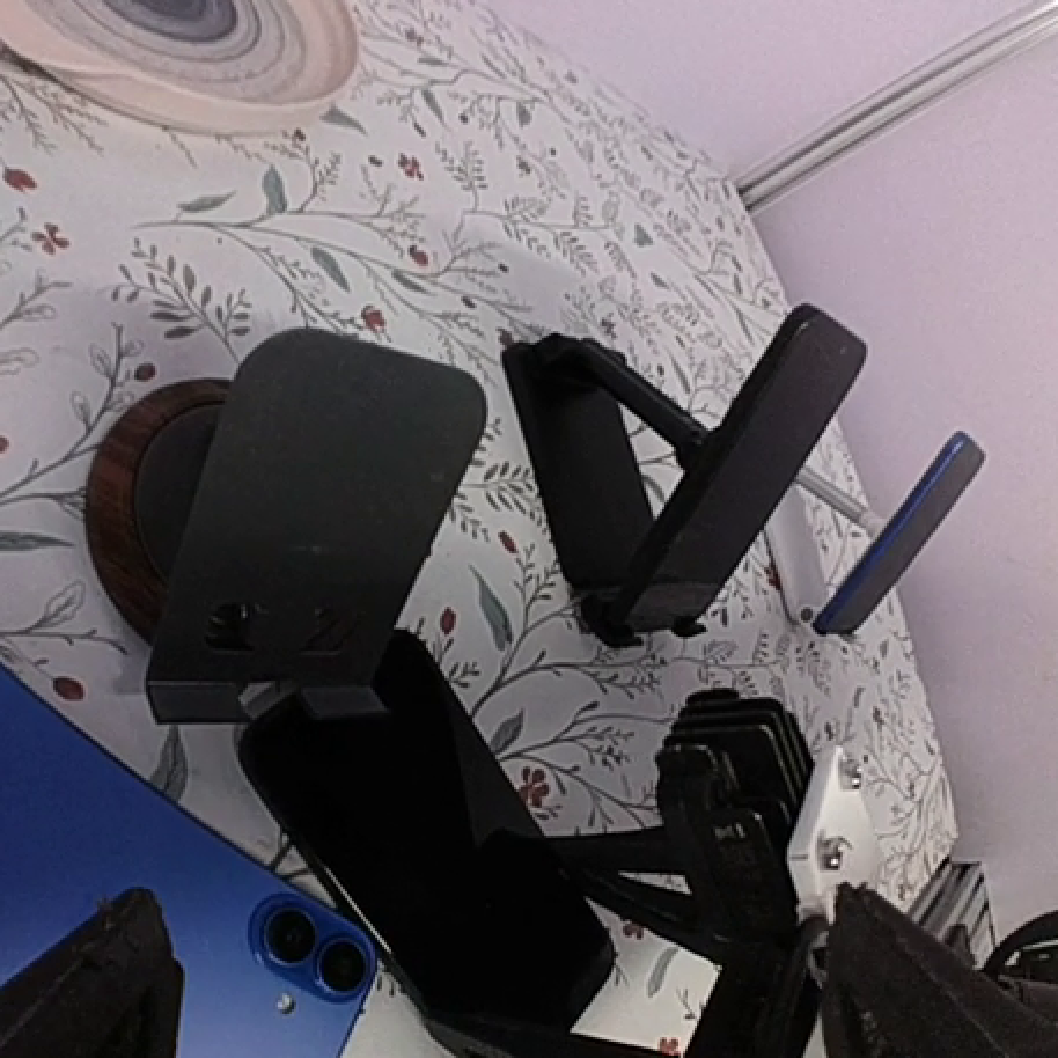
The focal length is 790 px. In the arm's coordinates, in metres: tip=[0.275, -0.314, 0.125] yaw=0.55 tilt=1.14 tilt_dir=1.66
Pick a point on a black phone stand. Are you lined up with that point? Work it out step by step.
Black phone stand: pixel (647, 572)
Spot straight below the gripper: (167, 921)
Error right in the picture ~ 0.147 m
Error up in the picture ~ 0.133 m
Picture right, in the arm's axes = (cos(yaw), sin(yaw)) = (cos(0.55), sin(0.55)) = (0.853, 0.523)
Picture up, in the arm's axes = (-sin(yaw), cos(yaw)) = (-0.523, 0.853)
Move = error right * picture right + error up * picture up = 0.147 * (0.853, 0.523) + 0.133 * (-0.523, 0.853) = (0.056, 0.190) m
New position = tip + move = (0.275, -0.314) + (0.056, 0.190) = (0.331, -0.124) m
Length of the move = sqrt(0.056**2 + 0.190**2) = 0.198 m
Lined up (within 0.02 m)? 0.198 >= 0.02, so no
